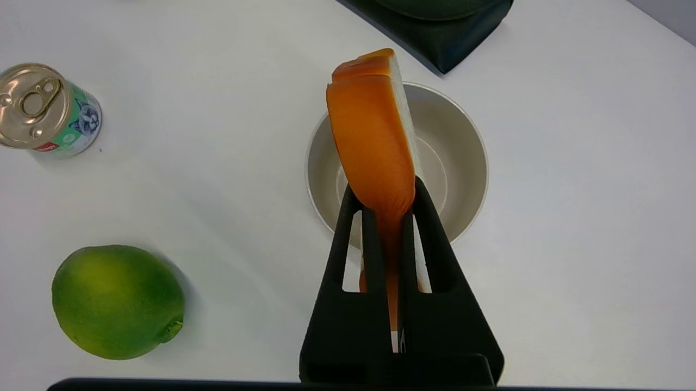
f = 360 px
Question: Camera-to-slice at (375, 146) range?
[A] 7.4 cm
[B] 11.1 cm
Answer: [B]

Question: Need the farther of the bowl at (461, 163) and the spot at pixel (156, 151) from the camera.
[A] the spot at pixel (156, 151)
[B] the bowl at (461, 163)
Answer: [A]

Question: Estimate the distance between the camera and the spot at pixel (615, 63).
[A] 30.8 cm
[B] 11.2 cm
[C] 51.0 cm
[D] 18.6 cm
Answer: [A]

